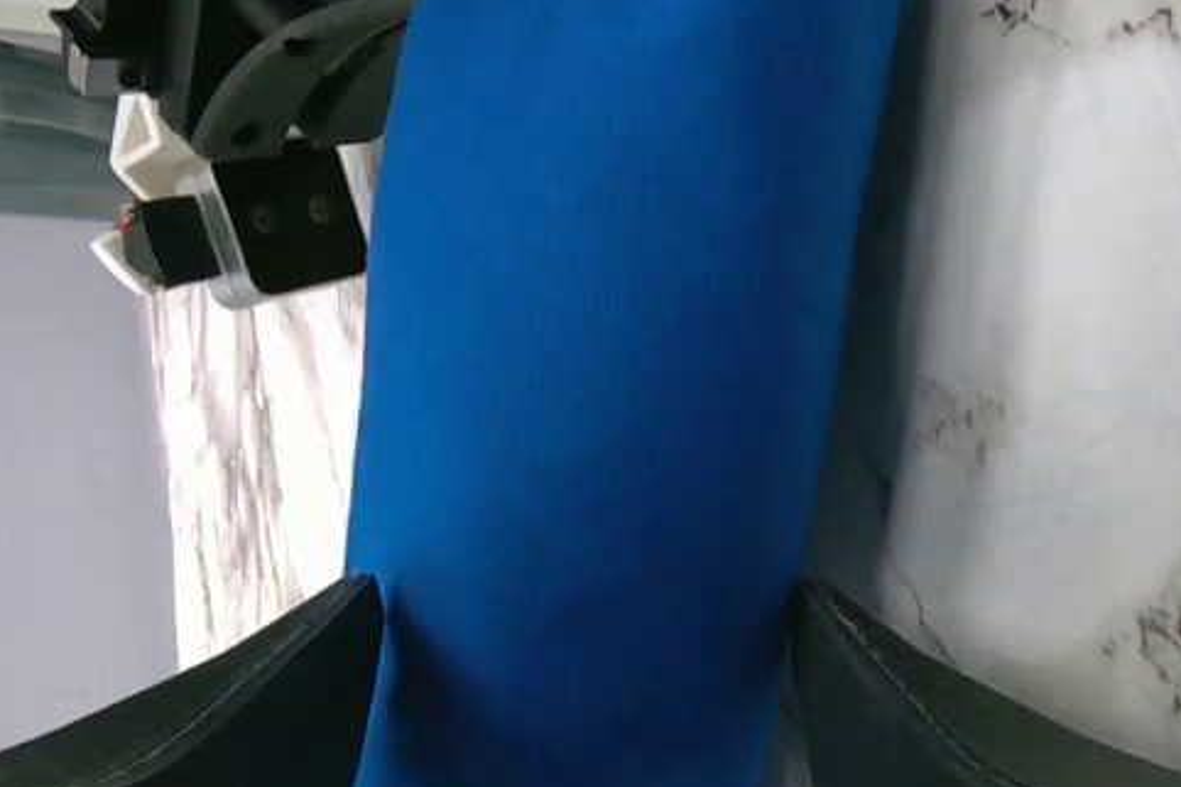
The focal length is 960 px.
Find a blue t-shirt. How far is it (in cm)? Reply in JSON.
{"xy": [635, 118], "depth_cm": 12.2}
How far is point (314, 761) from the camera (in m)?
0.115
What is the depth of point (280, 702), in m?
0.104
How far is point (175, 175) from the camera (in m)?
0.248
